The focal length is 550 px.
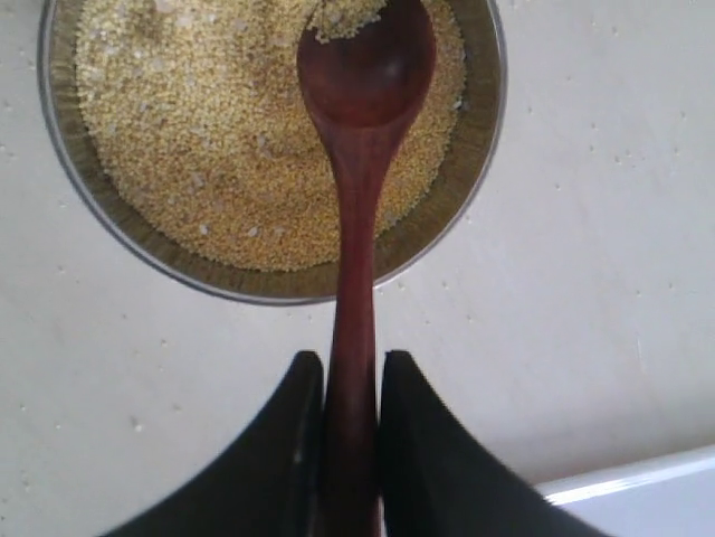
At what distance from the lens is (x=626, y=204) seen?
26.9 cm

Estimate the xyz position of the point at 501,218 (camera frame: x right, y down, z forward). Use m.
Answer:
(0.068, -0.012, 0.257)

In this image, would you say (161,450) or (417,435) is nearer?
(417,435)

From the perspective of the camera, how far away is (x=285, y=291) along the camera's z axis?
18.0 centimetres

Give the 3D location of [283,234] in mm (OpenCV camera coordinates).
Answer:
(-26, -4, 196)

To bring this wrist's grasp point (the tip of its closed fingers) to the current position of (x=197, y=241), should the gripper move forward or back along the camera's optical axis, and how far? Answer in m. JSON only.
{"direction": "forward", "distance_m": 0.065}

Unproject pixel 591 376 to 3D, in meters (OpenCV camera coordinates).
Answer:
(0.119, 0.066, 0.281)

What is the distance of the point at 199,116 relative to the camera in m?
0.179

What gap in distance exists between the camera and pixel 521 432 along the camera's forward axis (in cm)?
27.8

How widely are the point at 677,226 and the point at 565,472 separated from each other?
0.137m

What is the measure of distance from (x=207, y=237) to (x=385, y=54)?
92mm

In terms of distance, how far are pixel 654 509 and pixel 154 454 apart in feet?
0.858

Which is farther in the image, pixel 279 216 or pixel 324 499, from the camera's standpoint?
pixel 279 216

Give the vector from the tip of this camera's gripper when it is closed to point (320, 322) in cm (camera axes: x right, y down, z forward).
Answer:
(-1.5, 0.3, 12.8)

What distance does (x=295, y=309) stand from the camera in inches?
9.62

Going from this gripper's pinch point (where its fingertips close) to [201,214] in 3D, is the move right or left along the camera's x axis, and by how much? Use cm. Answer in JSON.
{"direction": "left", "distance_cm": 5.1}

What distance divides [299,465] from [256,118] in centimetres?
13.5

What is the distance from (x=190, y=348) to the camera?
0.780 feet

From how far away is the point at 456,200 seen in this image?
7.31 inches

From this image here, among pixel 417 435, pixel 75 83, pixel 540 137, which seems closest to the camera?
pixel 417 435

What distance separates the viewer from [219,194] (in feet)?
0.613

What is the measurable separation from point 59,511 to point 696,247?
32.2 cm

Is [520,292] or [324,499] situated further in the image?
[520,292]

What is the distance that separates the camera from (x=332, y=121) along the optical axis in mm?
128

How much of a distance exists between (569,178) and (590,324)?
0.245ft

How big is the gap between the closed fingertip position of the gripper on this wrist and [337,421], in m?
0.024

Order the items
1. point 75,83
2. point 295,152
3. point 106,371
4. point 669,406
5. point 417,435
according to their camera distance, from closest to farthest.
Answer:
point 417,435 → point 75,83 → point 295,152 → point 106,371 → point 669,406
